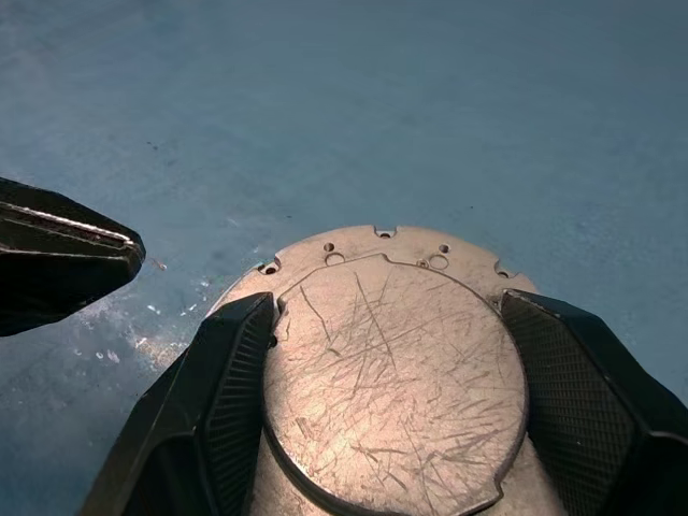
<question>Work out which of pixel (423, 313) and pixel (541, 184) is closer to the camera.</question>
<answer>pixel (423, 313)</answer>
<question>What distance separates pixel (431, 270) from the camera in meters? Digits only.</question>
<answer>0.106</answer>
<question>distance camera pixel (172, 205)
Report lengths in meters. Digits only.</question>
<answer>0.208</answer>
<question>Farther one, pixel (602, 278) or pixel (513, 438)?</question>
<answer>pixel (602, 278)</answer>
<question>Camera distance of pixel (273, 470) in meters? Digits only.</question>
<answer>0.082</answer>
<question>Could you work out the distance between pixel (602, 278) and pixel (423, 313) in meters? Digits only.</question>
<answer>0.109</answer>
